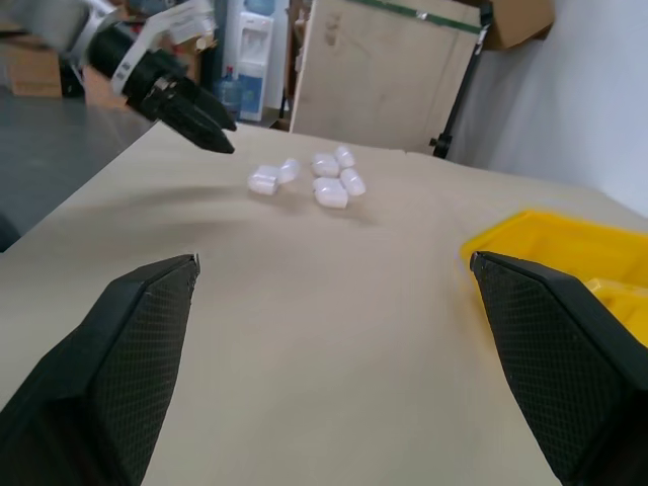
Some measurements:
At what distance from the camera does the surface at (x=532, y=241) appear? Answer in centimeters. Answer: 36.1 centimeters
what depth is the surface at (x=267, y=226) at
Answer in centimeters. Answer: 38.2 centimeters
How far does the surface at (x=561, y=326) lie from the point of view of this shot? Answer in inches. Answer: 2.7 inches
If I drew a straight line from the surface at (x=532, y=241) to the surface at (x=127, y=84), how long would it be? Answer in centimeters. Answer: 38.3 centimeters
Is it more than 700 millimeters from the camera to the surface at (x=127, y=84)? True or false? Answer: false
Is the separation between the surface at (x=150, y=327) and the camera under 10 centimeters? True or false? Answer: true
